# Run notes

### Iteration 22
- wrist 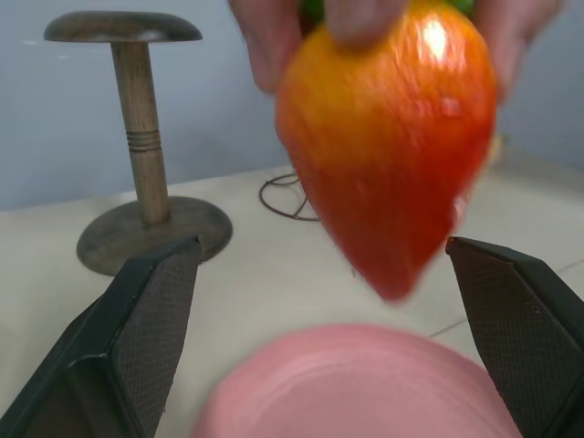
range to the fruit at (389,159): 0.081 m
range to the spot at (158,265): 0.075 m

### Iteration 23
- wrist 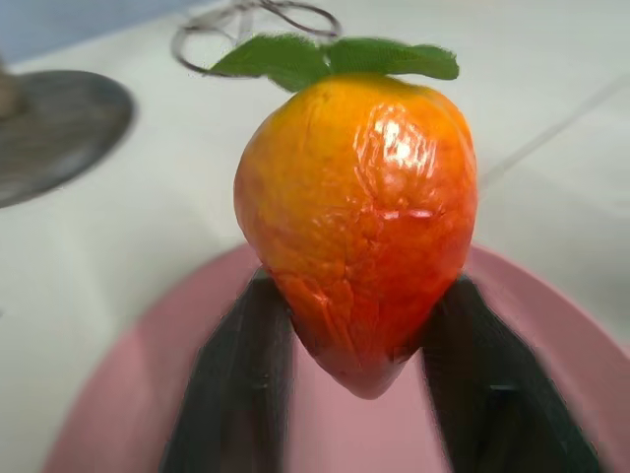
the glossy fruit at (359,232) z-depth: 0.065 m
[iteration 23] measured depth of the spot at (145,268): 0.205 m
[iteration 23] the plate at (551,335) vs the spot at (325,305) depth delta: 0.082 m
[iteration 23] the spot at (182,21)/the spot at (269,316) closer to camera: the spot at (269,316)
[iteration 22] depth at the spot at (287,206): 0.472 m
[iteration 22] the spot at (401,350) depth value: 0.248 m
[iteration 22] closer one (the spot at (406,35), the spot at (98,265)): the spot at (406,35)
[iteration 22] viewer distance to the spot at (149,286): 0.069 m
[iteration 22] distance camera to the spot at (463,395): 0.219 m
